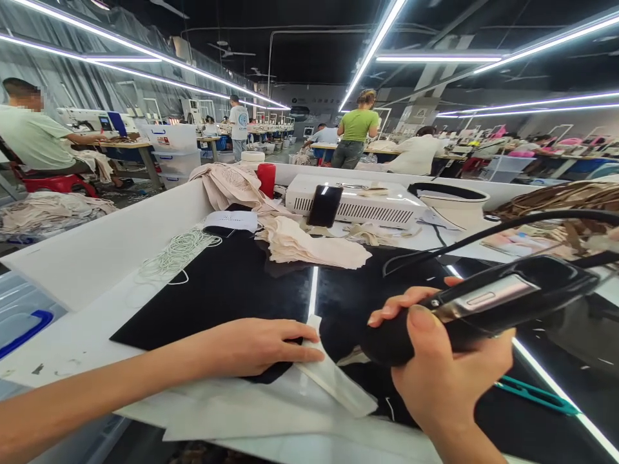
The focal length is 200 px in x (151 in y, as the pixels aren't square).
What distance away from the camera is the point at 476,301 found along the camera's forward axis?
0.147 metres

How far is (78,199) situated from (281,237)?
1604mm

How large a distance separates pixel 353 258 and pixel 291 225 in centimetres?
16.8

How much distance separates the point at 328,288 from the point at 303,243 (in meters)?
0.757

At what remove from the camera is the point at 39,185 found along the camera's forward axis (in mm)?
1302

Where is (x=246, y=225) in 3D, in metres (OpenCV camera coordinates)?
(-0.166, -0.023, 0.503)

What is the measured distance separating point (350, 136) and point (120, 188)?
2.837 meters

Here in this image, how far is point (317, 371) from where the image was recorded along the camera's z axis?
248 mm

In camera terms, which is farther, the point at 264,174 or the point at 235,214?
the point at 264,174

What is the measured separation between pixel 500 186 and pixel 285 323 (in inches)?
41.60

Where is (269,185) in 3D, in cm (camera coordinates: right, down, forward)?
(-14.7, -22.0, 70.3)

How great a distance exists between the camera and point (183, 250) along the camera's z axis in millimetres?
401

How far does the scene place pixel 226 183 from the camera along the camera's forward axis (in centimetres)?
52.4

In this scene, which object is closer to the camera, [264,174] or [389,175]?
[264,174]

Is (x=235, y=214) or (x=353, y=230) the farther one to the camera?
(x=353, y=230)

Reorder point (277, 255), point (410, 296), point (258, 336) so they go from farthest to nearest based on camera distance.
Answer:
point (277, 255)
point (258, 336)
point (410, 296)

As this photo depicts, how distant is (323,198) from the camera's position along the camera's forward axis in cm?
59.1

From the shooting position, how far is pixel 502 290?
0.470 feet

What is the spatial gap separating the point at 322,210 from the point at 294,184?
0.157 m

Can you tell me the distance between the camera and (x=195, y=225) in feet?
1.666

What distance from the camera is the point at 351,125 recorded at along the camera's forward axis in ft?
7.590

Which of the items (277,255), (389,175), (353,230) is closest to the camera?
(277,255)

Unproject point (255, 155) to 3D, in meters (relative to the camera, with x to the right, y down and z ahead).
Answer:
(-0.202, -0.378, 0.716)
